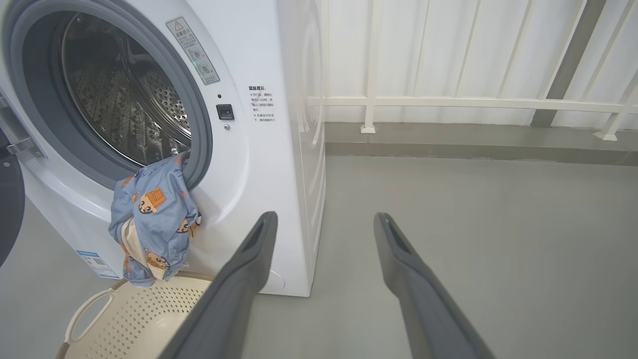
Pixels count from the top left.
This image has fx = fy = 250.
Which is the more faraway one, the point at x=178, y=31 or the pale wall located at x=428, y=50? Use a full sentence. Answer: Comparing how far the point at x=178, y=31 and the pale wall located at x=428, y=50 are from the camera, the farther is the pale wall located at x=428, y=50.
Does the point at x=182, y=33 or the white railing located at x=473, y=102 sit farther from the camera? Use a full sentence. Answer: Between the point at x=182, y=33 and the white railing located at x=473, y=102, the object deeper in the scene is the white railing located at x=473, y=102.
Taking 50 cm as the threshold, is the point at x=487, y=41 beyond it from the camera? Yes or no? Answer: Yes.
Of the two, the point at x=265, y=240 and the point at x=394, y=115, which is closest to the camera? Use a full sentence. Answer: Between the point at x=265, y=240 and the point at x=394, y=115, the one that comes first in depth is the point at x=265, y=240.
